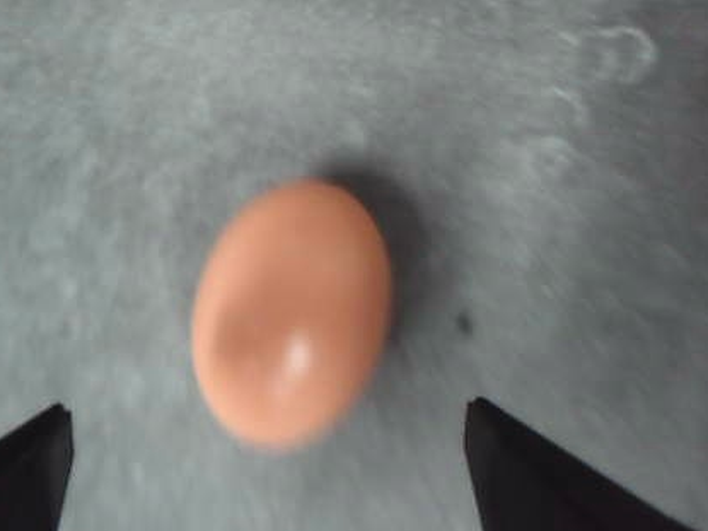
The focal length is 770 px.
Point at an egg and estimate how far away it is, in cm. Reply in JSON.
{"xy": [290, 321], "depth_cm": 16.2}
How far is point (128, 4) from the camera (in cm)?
22.0
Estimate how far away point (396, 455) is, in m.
0.185
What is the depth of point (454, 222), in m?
0.191
